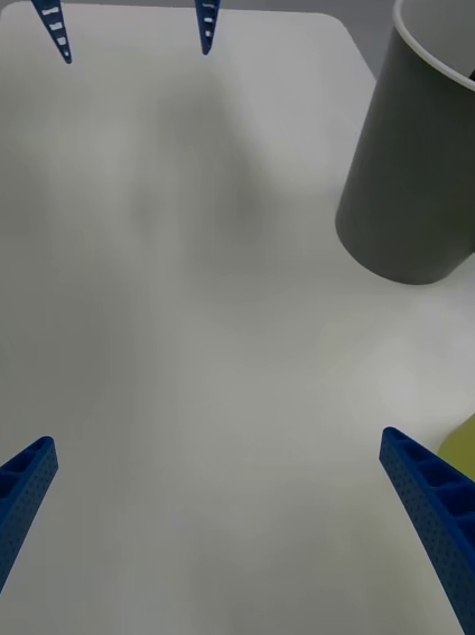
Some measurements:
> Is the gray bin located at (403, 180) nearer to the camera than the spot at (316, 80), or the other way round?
The gray bin located at (403, 180).
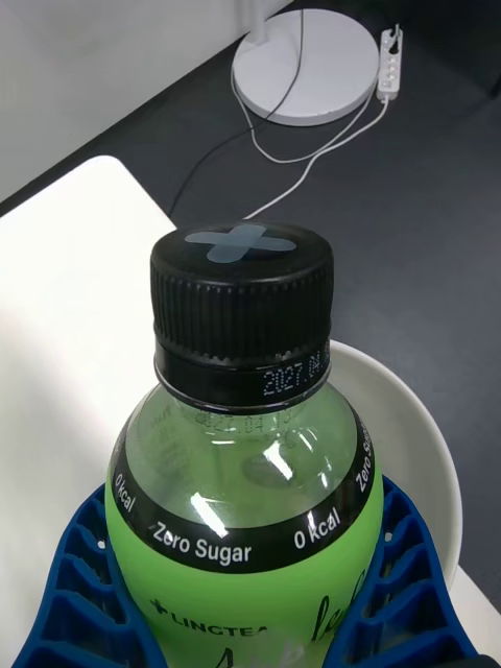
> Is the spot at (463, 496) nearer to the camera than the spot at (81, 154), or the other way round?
The spot at (463, 496).
